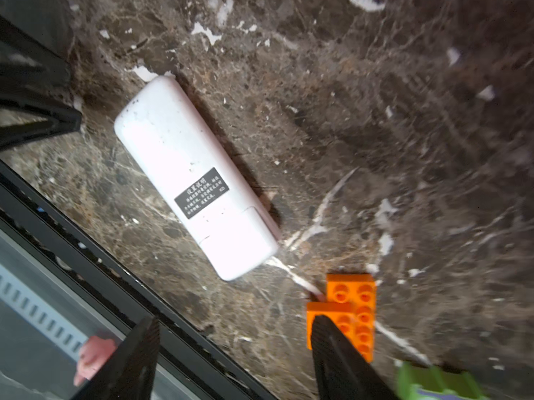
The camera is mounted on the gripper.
To centre the studded orange toy brick @ (348,289) in the shot, which way should the camera pan, left or right? right
Which vertical edge of the frame is the closest one to the studded orange toy brick @ (348,289), right or left? right
